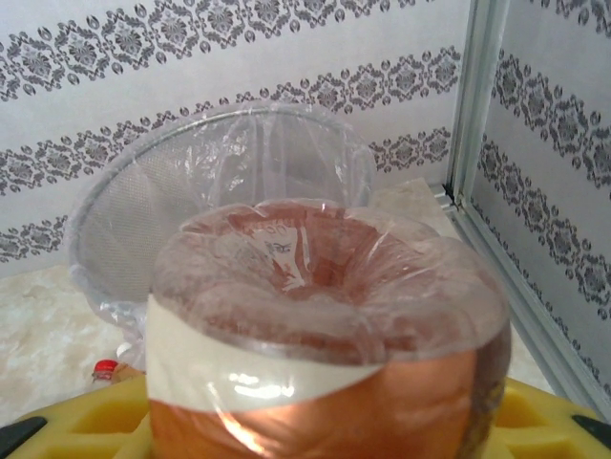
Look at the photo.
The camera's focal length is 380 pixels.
**Question:** Between point (471, 56) and the bin at (219, 182), which is at greater depth?
**Answer:** point (471, 56)

**Question:** distance camera point (461, 148)
Give it in inches. Leave out the unit.
**Answer:** 24.9

**Question:** Depth reading at point (465, 97)? Give it in inches. Leave out the unit.
**Answer:** 22.7

**Question:** camera to point (557, 45) distance pls
Give it in inches. Leave out the unit.
**Answer:** 15.9

